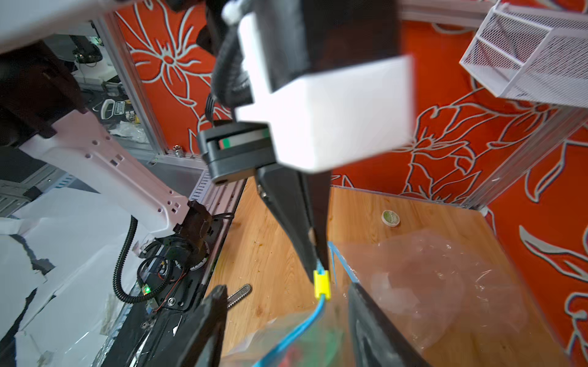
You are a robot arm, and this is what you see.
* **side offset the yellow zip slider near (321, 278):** right 2.1 centimeters
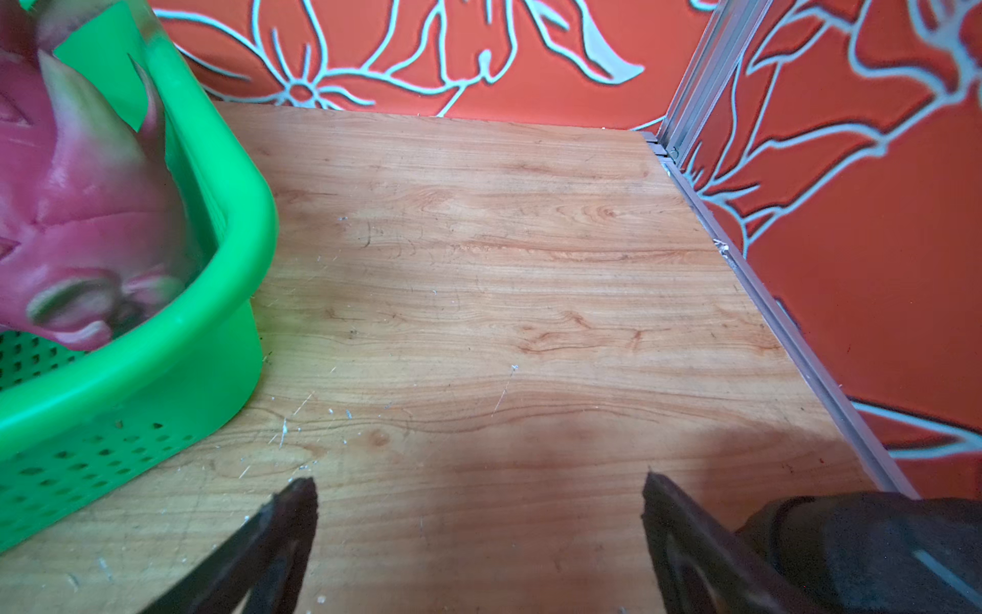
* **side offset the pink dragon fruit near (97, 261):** left 16.5 centimeters
